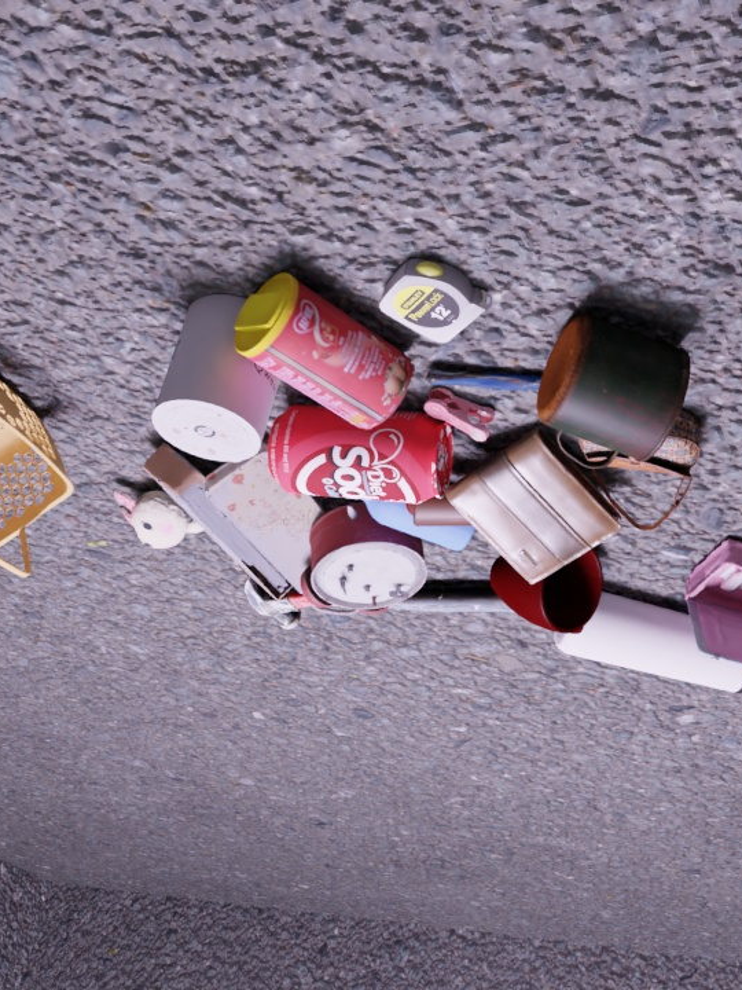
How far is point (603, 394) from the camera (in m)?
0.85
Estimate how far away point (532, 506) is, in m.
1.04
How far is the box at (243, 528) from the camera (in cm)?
121.4
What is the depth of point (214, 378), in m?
0.93
